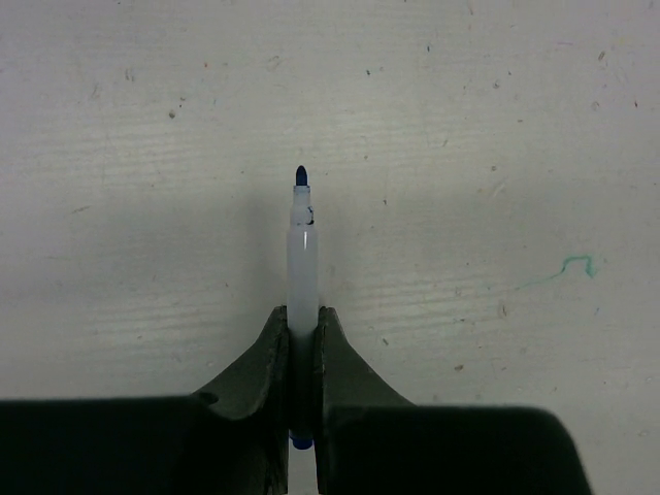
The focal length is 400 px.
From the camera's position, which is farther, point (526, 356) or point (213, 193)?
point (526, 356)

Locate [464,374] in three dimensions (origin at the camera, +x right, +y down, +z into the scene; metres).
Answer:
(0.052, 0.051, 0.163)

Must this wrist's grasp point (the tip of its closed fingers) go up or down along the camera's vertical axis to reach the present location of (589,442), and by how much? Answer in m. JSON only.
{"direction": "down", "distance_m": 0.060}

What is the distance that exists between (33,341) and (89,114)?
0.083m

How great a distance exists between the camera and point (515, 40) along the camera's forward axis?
14.9 centimetres

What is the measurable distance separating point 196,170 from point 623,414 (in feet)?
0.670

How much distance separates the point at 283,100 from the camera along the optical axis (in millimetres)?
142

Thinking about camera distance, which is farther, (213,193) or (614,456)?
(614,456)

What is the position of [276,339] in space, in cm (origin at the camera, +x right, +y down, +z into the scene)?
(-1.6, 2.4, 11.0)

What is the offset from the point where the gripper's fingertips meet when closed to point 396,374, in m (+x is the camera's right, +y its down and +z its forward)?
(0.032, 0.025, 0.011)

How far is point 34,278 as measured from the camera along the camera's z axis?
0.458ft

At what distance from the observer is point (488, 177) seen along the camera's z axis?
0.154 metres

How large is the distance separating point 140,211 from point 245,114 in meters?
0.050

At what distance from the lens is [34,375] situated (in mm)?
143

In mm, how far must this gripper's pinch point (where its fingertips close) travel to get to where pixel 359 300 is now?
19

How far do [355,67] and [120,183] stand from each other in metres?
0.092

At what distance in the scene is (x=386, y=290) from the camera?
0.155 metres

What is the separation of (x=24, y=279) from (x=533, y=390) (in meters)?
0.200

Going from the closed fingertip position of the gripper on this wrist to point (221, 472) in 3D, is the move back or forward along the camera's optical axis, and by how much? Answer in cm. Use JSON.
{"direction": "back", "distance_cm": 10.8}

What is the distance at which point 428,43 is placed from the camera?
0.477 feet

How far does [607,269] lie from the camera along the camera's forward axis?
0.165 meters

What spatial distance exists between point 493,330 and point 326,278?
0.235 feet

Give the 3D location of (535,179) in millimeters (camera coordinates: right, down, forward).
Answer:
(78, -28, 157)

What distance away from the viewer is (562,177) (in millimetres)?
158

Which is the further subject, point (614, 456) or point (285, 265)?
point (614, 456)
